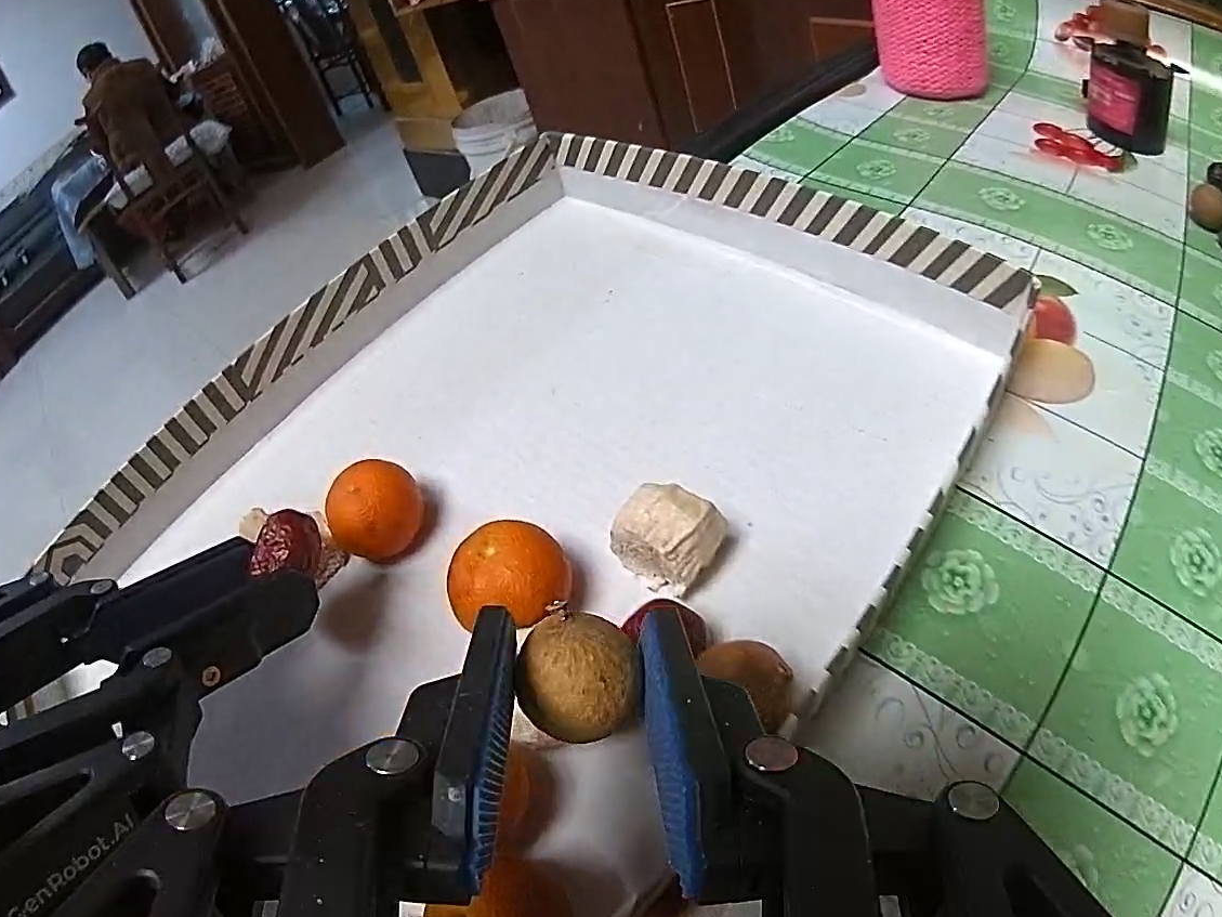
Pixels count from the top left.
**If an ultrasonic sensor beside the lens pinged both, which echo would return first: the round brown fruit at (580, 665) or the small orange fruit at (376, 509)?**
the round brown fruit

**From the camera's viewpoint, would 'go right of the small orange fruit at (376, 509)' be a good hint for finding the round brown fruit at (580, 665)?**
yes

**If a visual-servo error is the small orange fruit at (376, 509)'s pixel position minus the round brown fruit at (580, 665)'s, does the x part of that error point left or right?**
left

